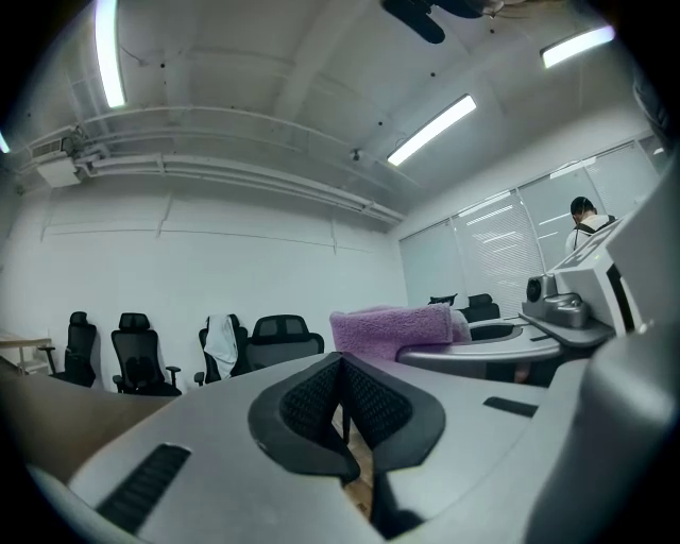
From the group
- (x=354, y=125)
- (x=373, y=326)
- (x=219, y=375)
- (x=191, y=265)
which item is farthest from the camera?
(x=354, y=125)

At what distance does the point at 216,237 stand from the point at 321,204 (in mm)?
1723

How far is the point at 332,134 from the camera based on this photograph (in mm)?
2028

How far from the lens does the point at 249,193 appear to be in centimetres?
199.1

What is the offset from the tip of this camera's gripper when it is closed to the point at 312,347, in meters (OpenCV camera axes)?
(-0.171, 0.408, 0.836)

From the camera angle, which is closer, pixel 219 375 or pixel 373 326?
pixel 373 326

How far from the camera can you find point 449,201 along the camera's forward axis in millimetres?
2163

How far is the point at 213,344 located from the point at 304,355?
1.093 metres

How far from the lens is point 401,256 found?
3.070 m

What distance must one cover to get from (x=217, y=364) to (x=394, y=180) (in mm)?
4079

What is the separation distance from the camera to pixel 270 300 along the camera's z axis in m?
1.852

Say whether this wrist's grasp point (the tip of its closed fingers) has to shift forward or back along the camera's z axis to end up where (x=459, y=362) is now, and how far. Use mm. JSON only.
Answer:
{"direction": "back", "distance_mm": 42}

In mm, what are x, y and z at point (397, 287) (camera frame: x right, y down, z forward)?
(1124, 252, 2956)

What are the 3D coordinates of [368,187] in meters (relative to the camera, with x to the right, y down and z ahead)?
(0.568, -1.694, 2.880)

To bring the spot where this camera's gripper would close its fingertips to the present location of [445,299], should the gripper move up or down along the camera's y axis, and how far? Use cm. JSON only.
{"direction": "down", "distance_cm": 23.9}

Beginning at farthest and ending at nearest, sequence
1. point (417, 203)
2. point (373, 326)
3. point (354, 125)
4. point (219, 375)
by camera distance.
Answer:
point (417, 203) > point (354, 125) > point (219, 375) > point (373, 326)

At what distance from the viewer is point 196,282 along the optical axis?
1.429m

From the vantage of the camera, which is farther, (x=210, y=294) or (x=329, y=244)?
(x=329, y=244)

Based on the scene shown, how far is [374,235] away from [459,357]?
327.0 centimetres

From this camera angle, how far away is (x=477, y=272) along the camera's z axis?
1862 mm

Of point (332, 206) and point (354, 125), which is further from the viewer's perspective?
point (332, 206)

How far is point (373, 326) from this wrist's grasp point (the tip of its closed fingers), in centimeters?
2.4

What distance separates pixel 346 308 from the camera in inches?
93.84

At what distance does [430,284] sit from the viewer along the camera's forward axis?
2517 mm

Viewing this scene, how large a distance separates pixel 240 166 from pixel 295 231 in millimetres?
1117

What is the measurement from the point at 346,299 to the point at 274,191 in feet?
6.579

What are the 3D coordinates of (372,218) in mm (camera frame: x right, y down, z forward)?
(710, -1192, 3272)
